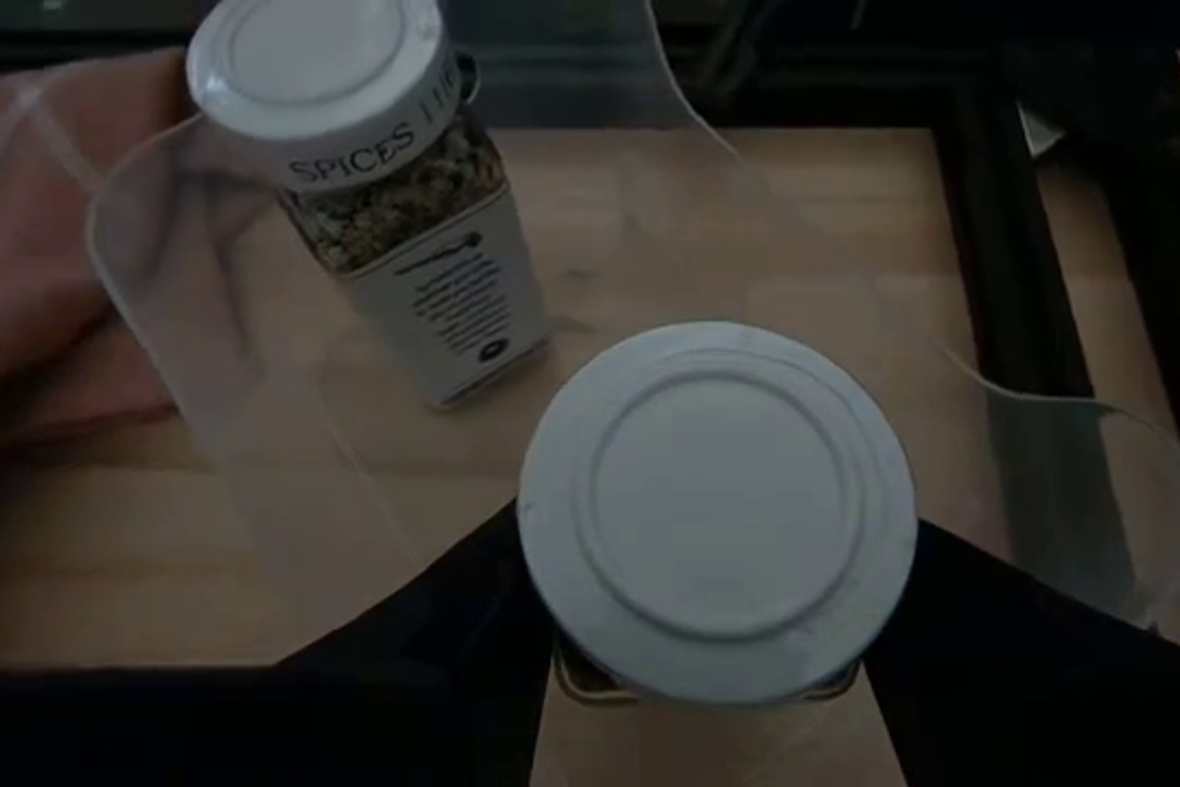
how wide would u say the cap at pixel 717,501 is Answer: about 1.8 inches
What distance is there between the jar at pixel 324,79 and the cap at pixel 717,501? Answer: about 4.0 inches
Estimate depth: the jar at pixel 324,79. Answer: about 4.8 inches
